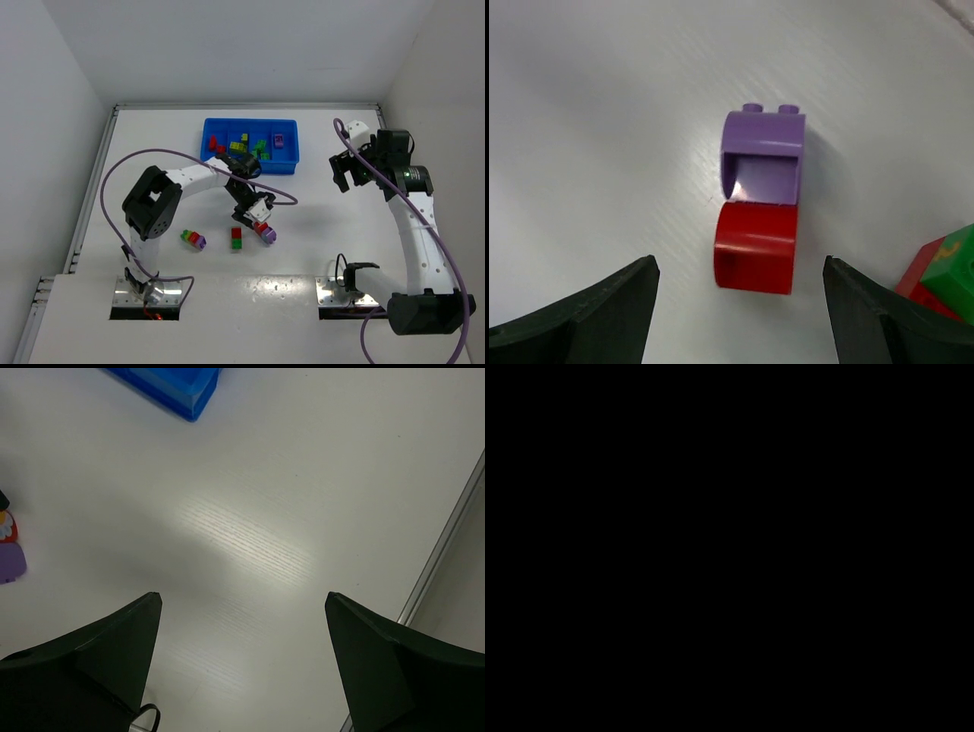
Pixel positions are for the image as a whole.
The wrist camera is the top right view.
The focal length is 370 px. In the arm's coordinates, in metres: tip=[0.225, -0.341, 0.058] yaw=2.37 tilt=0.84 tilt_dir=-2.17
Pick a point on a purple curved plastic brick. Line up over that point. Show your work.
Purple curved plastic brick: pixel (762, 158)
Going straight down, the gripper lands at: (741, 267)
Error right in the image ≈ 0.008 m
Error up in the image ≈ 0.047 m
Image right, in the arm's axes = (cos(yaw), sin(yaw)) = (cos(2.37), sin(2.37)) = (-0.717, 0.697)
Image up, in the arm's axes = (-sin(yaw), cos(yaw)) = (-0.697, -0.717)
Move = error right × image right + error up × image up = 0.008 × (-0.717, 0.697) + 0.047 × (-0.697, -0.717) = (-0.038, -0.028) m
Goal = tip + move = (0.225, -0.341) + (-0.038, -0.028) = (0.187, -0.369) m
Length of the move = √((-0.038)² + (-0.028)²) = 0.047 m
Lined up before the move (within 0.02 m)? 0.047 ≥ 0.02, so no
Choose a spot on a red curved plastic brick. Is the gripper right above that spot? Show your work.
Red curved plastic brick: pixel (755, 246)
Going straight down, the gripper lands at: (741, 267)
Error right in the image ≈ 0.006 m
Error up in the image ≈ 0.009 m
Image right, in the arm's axes = (cos(yaw), sin(yaw)) = (cos(2.37), sin(2.37)) = (-0.717, 0.697)
Image up, in the arm's axes = (-sin(yaw), cos(yaw)) = (-0.697, -0.717)
Move = error right × image right + error up × image up = 0.006 × (-0.717, 0.697) + 0.009 × (-0.697, -0.717) = (-0.011, -0.002) m
Goal = tip + move = (0.225, -0.341) + (-0.011, -0.002) = (0.214, -0.343) m
Length of the move = √((-0.011)² + (-0.002)²) = 0.011 m
Lined up (within 0.02 m)? 0.011 < 0.02, so yes
